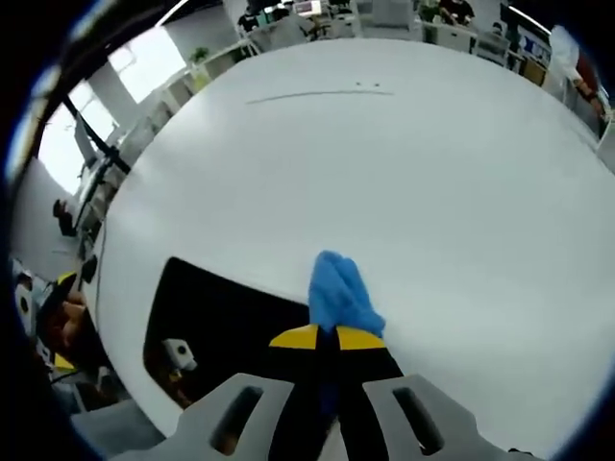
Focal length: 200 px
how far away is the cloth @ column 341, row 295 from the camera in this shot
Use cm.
11.2 cm.
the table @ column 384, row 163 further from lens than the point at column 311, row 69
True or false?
false
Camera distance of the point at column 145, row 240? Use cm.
23.8 cm, roughly.
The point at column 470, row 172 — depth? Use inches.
The camera is 6.6 in from the point at column 470, row 172.
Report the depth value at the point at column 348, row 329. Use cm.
The camera is 9.9 cm from the point at column 348, row 329.
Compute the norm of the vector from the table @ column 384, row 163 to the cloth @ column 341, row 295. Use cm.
14.8 cm or so.
